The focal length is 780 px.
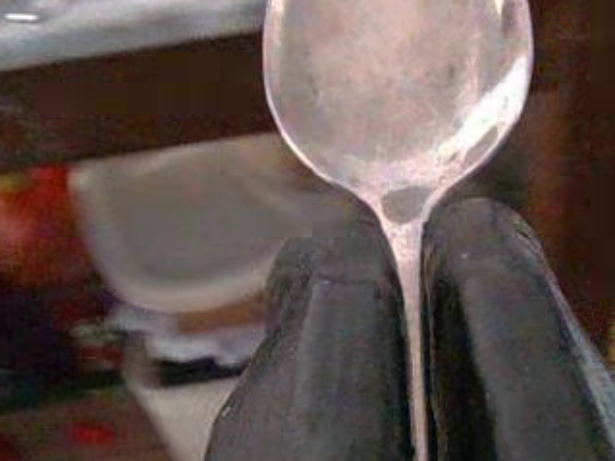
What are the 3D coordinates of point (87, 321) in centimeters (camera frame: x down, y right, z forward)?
(12.5, -30.6, 110.0)

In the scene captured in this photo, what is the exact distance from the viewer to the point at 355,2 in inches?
4.55

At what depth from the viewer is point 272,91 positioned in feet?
0.398

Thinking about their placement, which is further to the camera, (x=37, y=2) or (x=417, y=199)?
(x=37, y=2)

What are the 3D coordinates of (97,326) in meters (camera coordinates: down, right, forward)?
(0.134, -0.295, 1.109)

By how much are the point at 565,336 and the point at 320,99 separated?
6.2cm

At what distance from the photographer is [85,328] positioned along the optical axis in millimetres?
1110

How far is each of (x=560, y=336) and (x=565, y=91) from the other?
0.400m

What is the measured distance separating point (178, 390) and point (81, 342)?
31.4 centimetres

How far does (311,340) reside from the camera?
69 mm

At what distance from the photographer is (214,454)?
0.066 meters

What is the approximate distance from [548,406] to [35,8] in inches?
16.43

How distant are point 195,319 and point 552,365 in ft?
2.649

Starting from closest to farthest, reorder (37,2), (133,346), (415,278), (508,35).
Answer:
(415,278)
(508,35)
(37,2)
(133,346)

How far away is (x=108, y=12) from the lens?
39.9 centimetres

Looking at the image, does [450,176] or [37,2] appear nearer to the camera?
[450,176]

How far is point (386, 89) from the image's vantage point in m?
0.115

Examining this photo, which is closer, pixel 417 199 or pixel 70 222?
pixel 417 199

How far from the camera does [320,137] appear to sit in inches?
4.66

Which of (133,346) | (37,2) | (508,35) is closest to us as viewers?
(508,35)

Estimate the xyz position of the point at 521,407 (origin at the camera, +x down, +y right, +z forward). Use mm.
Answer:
(14, 17, 62)

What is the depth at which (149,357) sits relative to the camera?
86.9cm
